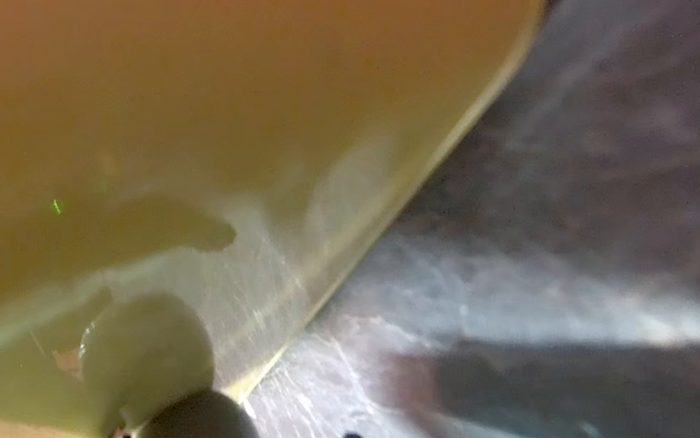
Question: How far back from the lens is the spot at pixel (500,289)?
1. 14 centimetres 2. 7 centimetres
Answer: 2

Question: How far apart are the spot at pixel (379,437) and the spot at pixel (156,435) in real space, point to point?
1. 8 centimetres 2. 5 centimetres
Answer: 2

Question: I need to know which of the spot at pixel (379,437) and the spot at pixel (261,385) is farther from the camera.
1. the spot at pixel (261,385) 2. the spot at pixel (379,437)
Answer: 1

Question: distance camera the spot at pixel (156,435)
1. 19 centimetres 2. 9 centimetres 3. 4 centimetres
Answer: 2

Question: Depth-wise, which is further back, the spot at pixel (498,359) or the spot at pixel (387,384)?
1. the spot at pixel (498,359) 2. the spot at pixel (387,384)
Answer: 2

